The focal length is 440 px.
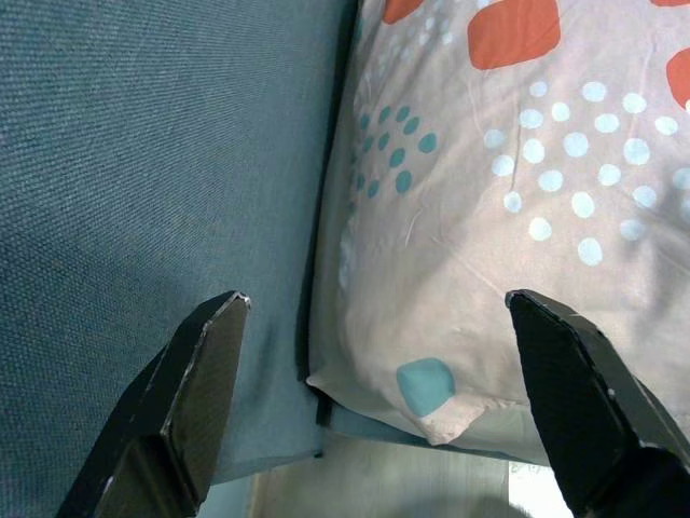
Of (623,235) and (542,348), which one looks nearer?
(542,348)

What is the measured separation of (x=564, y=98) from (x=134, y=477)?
288 mm

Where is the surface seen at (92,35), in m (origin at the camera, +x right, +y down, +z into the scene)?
(-0.068, -0.059, 0.114)

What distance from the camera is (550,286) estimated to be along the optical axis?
9.34 inches

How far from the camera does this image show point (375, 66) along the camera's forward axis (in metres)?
0.361

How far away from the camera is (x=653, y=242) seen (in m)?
0.228

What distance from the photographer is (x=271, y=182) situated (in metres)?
0.266

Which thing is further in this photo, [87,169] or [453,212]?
[453,212]

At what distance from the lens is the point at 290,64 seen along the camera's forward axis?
0.928 feet

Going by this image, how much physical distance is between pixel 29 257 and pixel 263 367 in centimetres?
20.9

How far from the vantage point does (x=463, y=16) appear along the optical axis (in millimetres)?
314

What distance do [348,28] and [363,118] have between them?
154mm

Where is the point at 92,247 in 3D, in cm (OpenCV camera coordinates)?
(-7.3, -0.4, 12.2)

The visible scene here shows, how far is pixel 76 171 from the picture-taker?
0.114 metres

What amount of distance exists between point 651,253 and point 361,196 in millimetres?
180

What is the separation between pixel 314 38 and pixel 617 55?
0.205 meters

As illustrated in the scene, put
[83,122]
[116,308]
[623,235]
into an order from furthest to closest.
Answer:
1. [623,235]
2. [116,308]
3. [83,122]

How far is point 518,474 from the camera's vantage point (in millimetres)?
673

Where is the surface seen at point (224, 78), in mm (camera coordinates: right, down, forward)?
(-56, -81, 193)

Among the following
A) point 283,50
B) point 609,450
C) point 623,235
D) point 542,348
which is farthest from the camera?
point 283,50

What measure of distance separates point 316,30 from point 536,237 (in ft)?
0.743

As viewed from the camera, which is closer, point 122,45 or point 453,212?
point 122,45

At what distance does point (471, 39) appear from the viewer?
0.998 feet
